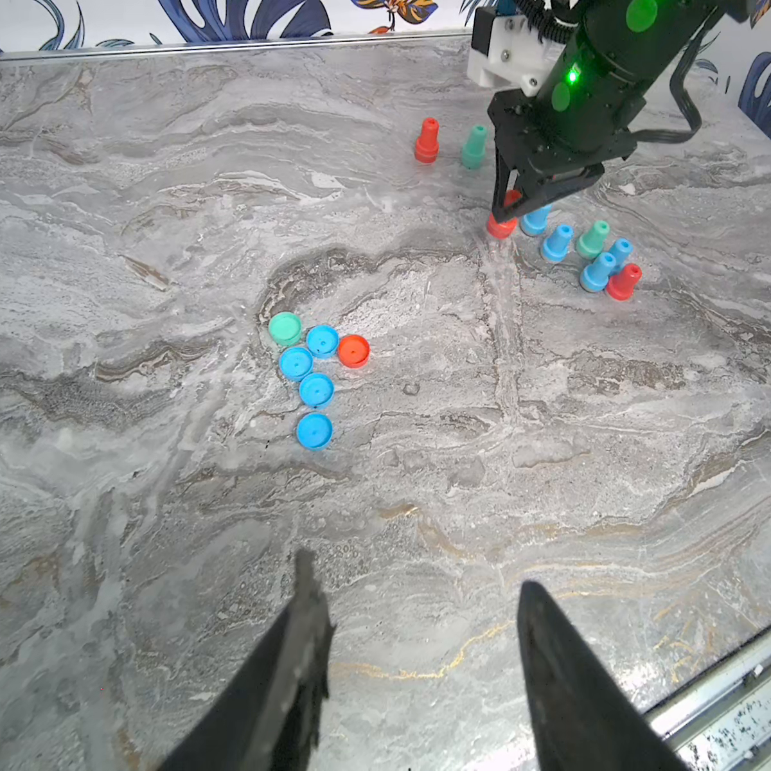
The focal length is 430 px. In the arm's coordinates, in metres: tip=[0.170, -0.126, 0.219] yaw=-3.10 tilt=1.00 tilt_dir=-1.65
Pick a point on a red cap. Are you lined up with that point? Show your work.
Red cap: pixel (354, 351)
Going straight down, the gripper lands at: (366, 620)
Gap right in the image ≈ -0.020 m
Gap up in the image ≈ 0.183 m
Image right, in the arm's axes = (cos(yaw), sin(yaw)) = (cos(-3.10), sin(-3.10)) = (-0.999, -0.042)
Image up, in the arm's axes = (-sin(yaw), cos(yaw)) = (0.042, -0.999)
Move = gap right · image right + gap up · image up = -0.020 · (-0.999, -0.042) + 0.183 · (0.042, -0.999) = (0.028, -0.182) m
New position = tip + move = (0.170, -0.126) + (0.028, -0.182) = (0.198, -0.308) m
Distance to move = √(0.028² + (-0.182)²) = 0.184 m
Lined up (within 0.02 m)? 0.184 ≥ 0.02, so no
